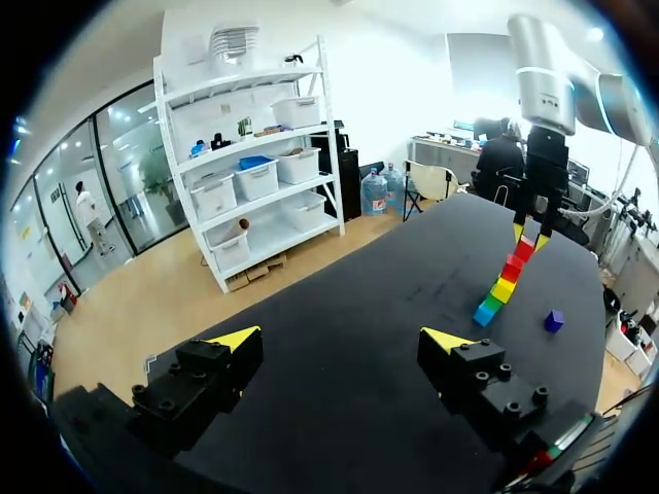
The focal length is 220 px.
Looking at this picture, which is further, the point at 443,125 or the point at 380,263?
the point at 443,125

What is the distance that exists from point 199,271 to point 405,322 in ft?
6.23

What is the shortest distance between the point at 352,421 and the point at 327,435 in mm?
38

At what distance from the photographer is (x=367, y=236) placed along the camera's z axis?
1858 mm

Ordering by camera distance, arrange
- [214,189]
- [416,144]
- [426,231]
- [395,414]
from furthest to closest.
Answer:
[416,144]
[214,189]
[426,231]
[395,414]

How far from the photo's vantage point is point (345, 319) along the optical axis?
1.173ft

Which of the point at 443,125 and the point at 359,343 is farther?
the point at 443,125

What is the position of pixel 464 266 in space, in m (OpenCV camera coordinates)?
(0.287, 0.033, 0.436)

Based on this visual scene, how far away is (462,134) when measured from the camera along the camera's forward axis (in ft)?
8.54

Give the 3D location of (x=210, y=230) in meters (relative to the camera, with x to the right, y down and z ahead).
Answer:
(-0.952, -0.160, 1.402)

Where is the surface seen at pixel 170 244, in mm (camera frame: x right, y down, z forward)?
(-2109, -90, 2112)

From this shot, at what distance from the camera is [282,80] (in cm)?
130.3

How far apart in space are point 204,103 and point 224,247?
1.14 metres

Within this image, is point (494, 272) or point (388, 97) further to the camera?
point (388, 97)

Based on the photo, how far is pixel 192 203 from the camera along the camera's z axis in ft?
3.49

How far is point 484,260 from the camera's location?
442 mm

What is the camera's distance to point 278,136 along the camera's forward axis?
47.59 inches

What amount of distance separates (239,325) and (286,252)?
1434mm

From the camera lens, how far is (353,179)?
189.6 cm

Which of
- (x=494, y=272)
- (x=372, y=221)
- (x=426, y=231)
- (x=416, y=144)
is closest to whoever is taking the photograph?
(x=494, y=272)

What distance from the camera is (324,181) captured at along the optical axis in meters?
1.57

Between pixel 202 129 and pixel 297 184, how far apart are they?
0.91m

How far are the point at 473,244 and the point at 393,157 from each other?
2.33m
